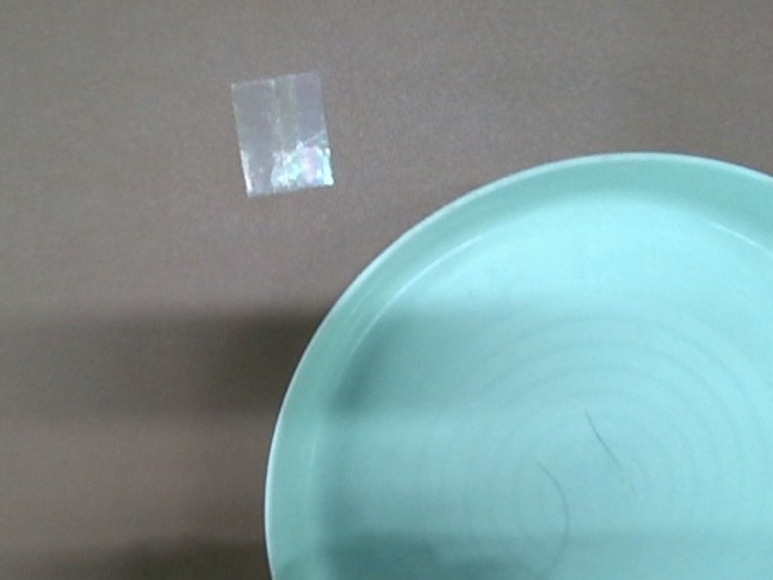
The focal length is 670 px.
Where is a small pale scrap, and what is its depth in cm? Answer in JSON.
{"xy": [279, 111], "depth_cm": 17.6}
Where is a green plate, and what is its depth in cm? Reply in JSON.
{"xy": [589, 403], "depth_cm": 18.5}
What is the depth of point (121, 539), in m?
0.194
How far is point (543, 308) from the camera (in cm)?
18.0
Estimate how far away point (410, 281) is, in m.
0.177
